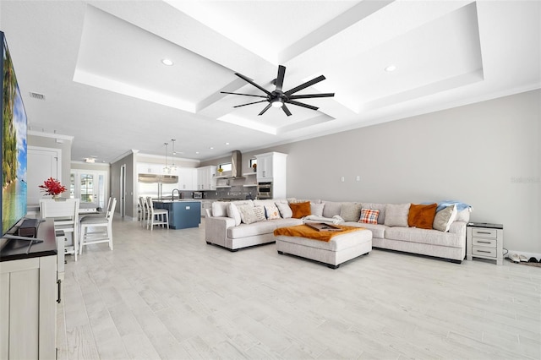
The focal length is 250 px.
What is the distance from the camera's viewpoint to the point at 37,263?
3.93ft

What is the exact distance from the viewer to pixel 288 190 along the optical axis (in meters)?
7.63

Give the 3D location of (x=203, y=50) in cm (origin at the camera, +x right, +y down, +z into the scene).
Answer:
(-73, -141, 267)

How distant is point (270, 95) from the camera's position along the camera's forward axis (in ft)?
10.9

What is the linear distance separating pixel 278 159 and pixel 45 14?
19.1 feet

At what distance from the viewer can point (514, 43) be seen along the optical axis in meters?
2.74

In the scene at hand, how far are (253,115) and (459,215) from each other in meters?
4.36

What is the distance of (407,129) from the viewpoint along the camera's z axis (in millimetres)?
5066

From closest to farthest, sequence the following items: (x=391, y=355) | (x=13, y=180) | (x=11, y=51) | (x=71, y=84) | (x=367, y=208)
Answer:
(x=391, y=355), (x=13, y=180), (x=11, y=51), (x=71, y=84), (x=367, y=208)

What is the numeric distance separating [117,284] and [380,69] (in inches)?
174

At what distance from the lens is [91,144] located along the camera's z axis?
7551 mm

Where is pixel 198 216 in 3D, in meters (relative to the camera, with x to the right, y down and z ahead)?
(-2.16, 1.10, 7.35)

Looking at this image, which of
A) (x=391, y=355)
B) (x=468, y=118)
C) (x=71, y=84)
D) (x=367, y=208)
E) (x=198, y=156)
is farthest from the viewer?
(x=198, y=156)

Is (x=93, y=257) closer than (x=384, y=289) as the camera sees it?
No

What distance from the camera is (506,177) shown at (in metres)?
3.94

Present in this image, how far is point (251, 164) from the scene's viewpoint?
29.6ft

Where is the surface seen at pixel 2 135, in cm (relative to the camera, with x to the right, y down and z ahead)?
(-169, -28, 155)

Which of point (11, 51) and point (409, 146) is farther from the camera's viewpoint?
point (409, 146)

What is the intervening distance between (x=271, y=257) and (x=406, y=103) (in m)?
3.61

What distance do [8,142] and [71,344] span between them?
153 centimetres

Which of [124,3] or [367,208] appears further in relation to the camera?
[367,208]

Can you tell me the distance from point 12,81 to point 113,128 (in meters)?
4.11

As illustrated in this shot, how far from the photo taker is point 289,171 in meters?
7.60
